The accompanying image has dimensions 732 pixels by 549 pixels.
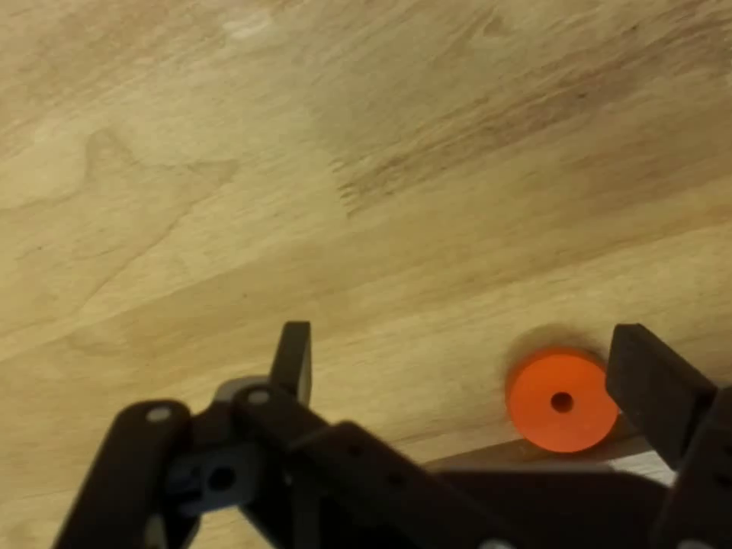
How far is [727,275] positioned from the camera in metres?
0.184

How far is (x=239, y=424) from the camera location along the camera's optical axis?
109mm

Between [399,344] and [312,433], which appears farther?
[399,344]

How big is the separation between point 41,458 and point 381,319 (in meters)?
0.177

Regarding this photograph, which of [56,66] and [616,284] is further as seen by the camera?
[56,66]

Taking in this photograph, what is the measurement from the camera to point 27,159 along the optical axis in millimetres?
230

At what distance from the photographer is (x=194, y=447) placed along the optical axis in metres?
0.107

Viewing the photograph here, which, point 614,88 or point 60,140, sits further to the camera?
point 60,140

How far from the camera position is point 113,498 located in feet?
0.280

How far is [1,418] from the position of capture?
257 mm

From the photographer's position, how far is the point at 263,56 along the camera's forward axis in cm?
20.2

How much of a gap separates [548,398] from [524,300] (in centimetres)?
3.4

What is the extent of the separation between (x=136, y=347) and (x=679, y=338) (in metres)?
0.207

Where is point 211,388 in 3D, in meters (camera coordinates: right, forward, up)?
(-0.064, 0.230, -0.047)

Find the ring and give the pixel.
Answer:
(543, 420)

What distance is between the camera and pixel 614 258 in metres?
0.190

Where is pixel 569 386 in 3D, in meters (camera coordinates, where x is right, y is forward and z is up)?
(0.068, 0.189, -0.038)

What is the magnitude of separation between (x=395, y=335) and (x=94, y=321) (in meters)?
0.130
